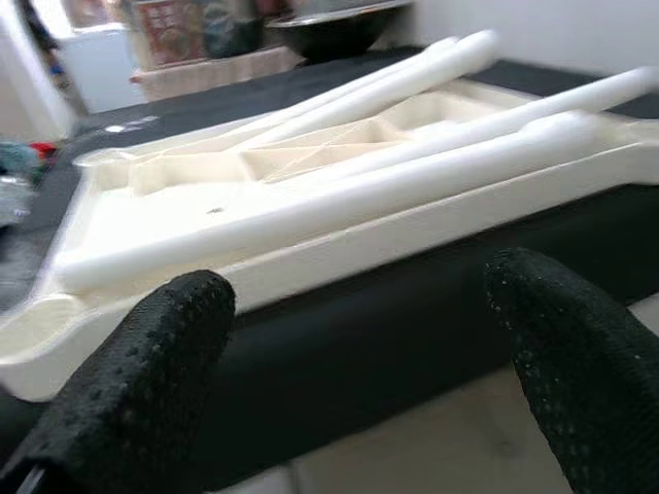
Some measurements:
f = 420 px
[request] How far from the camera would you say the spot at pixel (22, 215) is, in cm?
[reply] 49.3 cm
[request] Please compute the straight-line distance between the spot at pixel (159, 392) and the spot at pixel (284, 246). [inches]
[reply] 8.1 in
